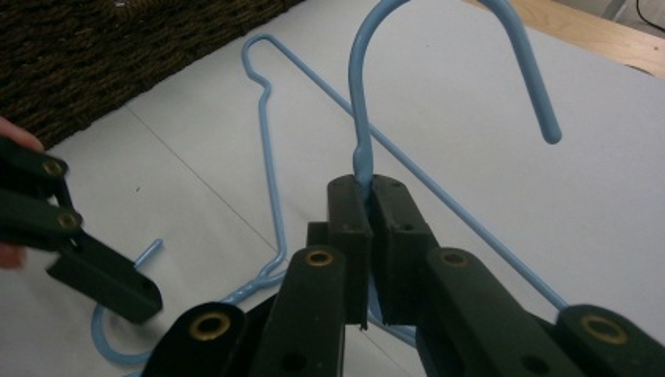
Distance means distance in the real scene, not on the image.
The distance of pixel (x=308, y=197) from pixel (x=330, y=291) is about 0.154 metres.
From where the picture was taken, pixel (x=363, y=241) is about 0.077 metres away.
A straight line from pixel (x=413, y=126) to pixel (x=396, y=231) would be 0.182 metres long.
